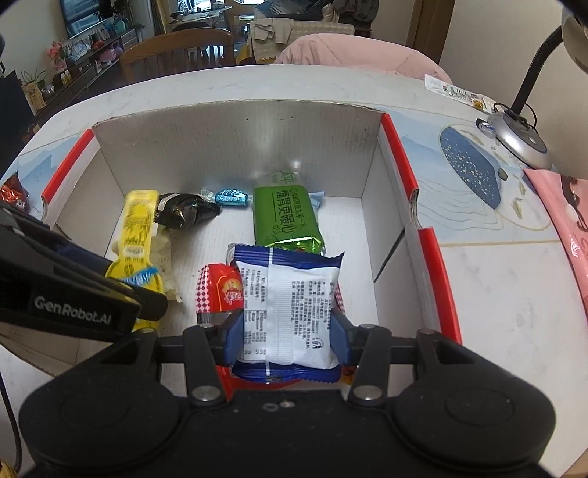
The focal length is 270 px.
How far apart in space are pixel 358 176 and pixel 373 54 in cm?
55.2

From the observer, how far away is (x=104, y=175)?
0.758 ft

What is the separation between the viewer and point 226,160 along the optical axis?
0.802 feet

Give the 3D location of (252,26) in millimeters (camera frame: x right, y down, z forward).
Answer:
(-241, -1469, 1338)

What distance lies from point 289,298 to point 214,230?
145mm

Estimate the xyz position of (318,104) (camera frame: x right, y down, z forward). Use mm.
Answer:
(23, -117, 198)

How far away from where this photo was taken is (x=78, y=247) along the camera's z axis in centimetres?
14.2

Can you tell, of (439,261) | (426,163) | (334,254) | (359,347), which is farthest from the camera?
(426,163)

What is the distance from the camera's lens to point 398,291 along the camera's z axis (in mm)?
172

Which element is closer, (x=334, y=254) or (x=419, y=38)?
(x=334, y=254)

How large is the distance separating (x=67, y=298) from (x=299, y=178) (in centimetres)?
20.6

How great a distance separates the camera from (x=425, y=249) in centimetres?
13.3

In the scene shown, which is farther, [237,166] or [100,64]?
[100,64]

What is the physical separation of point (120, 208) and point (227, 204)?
13.0 centimetres

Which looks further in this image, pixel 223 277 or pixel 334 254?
pixel 334 254

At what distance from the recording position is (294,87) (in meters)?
0.43

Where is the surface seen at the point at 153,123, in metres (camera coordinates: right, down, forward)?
(-0.122, -0.114, 0.205)

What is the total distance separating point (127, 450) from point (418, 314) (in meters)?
0.14

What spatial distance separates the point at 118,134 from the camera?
207mm

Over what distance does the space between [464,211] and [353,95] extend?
11.08 inches

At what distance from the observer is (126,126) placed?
7.99 inches

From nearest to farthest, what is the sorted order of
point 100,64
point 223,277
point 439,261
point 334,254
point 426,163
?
point 439,261
point 223,277
point 334,254
point 426,163
point 100,64

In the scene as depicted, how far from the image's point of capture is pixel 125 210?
0.17 metres
